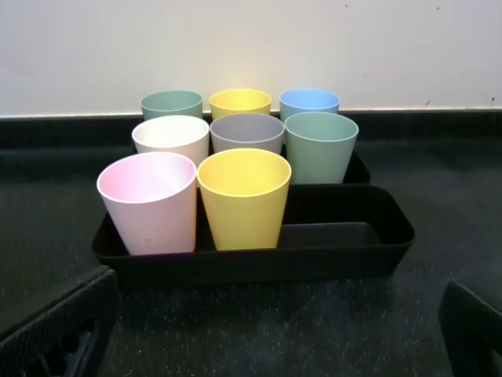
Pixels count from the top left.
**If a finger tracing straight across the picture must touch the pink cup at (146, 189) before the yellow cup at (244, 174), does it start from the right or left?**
left

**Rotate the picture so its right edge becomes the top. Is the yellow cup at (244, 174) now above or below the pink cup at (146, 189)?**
above

